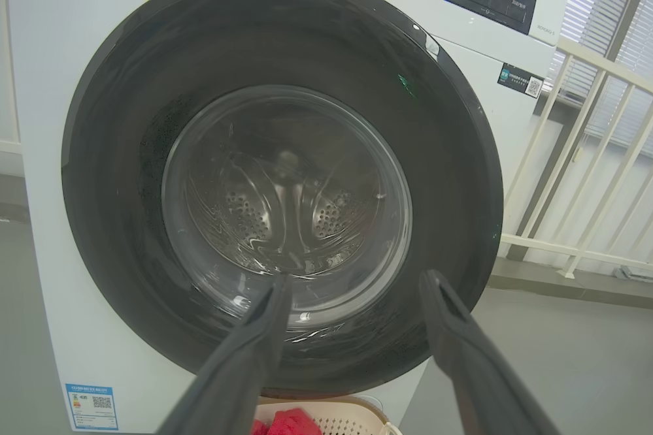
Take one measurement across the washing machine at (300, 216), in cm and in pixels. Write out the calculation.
True size ≈ 53.6 cm
Opposite edges: (31, 216), (501, 216)
Size in pixels = 501 - 31 = 470 px
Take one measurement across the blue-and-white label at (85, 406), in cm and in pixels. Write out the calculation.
True size ≈ 6.8 cm
Opposite edges: (70, 406), (114, 406)
Size in pixels = 114 - 70 = 44 px
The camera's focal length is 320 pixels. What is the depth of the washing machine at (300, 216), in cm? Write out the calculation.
Depth = focal length × true size / size in pixels = 320 × 53.6 / 470 = 36.5 cm
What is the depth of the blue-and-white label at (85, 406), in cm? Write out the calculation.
Depth = focal length × true size / size in pixels = 320 × 6.8 / 44 = 49.5 cm
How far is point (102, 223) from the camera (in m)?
0.347
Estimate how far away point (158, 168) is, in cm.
36.3
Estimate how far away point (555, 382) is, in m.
0.951
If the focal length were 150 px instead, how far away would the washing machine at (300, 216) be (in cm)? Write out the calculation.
Depth = focal length × true size / size in pixels = 150 × 53.6 / 470 = 17.1 cm
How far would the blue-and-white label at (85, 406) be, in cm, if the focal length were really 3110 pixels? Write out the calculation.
Depth = focal length × true size / size in pixels = 3110 × 6.8 / 44 = 480.6 cm
